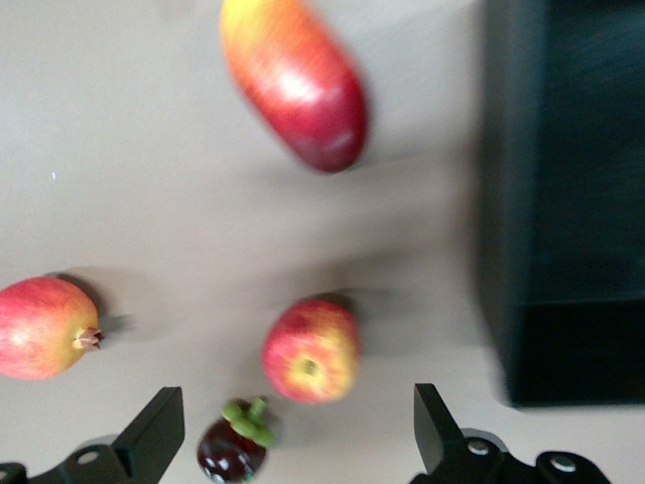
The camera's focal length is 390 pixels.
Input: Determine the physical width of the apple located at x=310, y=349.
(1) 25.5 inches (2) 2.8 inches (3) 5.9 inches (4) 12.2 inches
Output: 2
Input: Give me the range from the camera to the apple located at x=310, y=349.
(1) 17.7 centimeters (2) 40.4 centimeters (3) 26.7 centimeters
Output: 3
